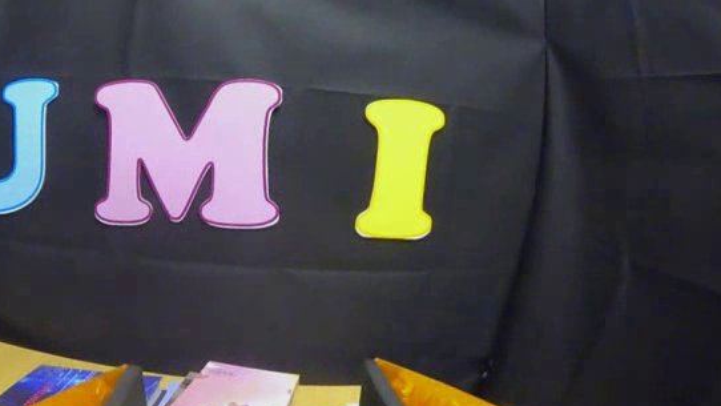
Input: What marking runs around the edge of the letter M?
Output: A dark purple outline
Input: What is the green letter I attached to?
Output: The letter I is yellow, not green; it's on the black cloth.
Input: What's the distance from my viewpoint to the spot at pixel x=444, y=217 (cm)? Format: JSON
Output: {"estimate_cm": 91}
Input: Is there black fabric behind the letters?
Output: Yes, there is.
